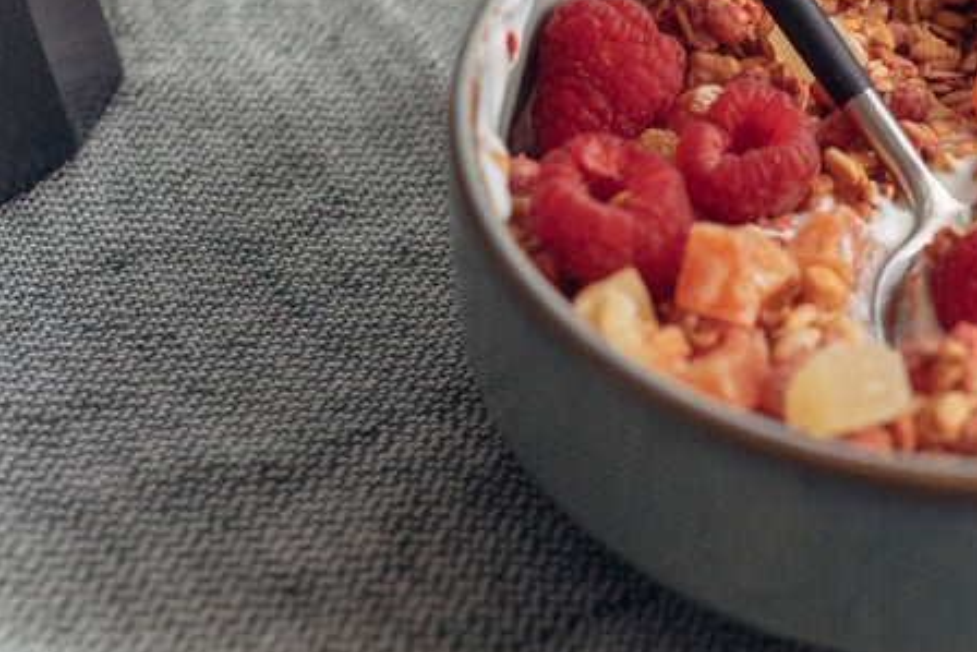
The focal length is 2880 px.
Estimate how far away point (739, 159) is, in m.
0.422
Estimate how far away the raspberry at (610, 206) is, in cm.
40.6
